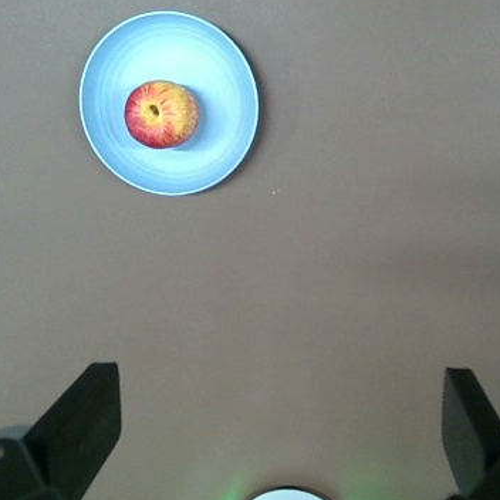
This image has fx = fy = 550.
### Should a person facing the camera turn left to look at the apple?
No.

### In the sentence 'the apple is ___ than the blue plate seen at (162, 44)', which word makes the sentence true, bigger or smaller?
Smaller.

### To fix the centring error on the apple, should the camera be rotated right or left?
Left.

